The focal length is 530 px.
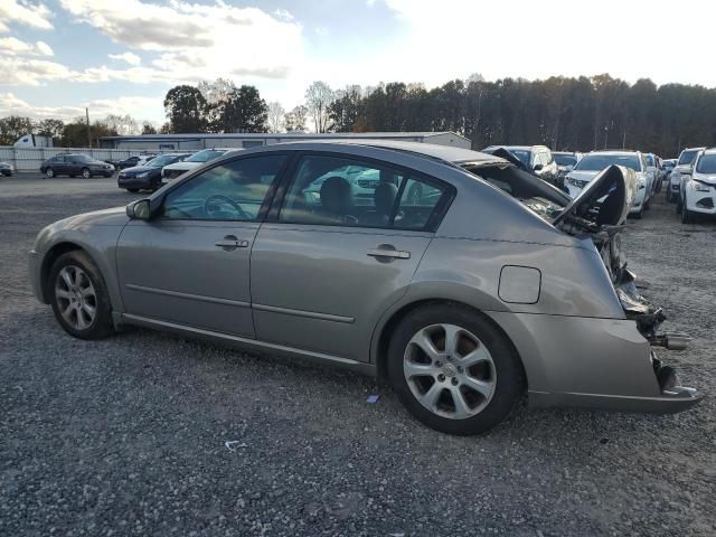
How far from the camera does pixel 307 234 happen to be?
129 inches

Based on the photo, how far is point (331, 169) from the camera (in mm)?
3400

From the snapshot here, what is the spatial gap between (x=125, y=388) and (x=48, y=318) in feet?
6.47

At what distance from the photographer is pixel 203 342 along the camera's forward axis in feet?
14.2

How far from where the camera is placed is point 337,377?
148 inches

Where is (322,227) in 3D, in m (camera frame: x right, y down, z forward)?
(-0.22, -0.25, 3.26)

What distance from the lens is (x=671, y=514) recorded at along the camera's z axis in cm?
236

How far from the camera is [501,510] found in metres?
2.38

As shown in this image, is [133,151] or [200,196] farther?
[133,151]

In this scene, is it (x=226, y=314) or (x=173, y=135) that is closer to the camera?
(x=226, y=314)

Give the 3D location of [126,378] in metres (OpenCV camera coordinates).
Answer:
(-1.59, 0.76, 3.67)

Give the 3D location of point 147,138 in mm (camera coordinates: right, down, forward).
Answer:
(-27532, -17016, 69500)

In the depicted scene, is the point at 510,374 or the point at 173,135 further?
the point at 173,135

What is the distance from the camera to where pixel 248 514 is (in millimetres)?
2334

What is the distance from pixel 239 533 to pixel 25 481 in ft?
3.74

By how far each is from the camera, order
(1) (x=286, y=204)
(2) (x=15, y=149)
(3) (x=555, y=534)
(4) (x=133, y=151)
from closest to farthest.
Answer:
(3) (x=555, y=534) < (1) (x=286, y=204) < (2) (x=15, y=149) < (4) (x=133, y=151)

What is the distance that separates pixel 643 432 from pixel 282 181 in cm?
265

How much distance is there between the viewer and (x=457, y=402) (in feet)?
9.61

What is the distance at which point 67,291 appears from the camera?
4383 millimetres

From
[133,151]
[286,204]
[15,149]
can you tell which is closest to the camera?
[286,204]

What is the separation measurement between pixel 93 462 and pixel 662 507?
2.73 meters

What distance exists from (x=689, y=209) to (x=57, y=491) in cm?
1394

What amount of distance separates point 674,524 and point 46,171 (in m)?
39.6
